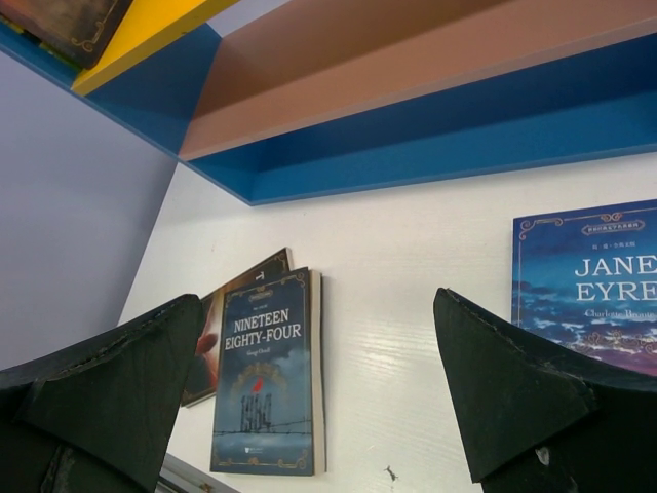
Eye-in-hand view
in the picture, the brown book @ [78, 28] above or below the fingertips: above
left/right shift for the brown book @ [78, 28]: left: 22.7 centimetres
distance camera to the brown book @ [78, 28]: 37.2 centimetres
